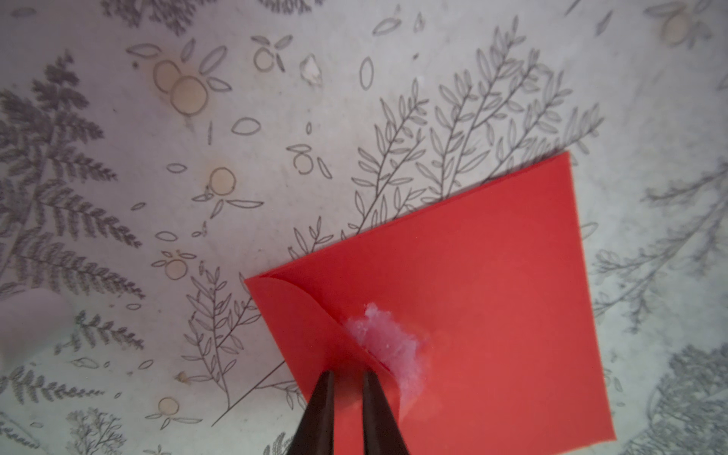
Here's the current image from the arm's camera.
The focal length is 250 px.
end effector centering move for the small white glue crumb near (x=311, y=72) = 12 mm to the left, 94 mm up.
end effector approach distance the small white glue crumb near (x=311, y=72) = 20 mm.
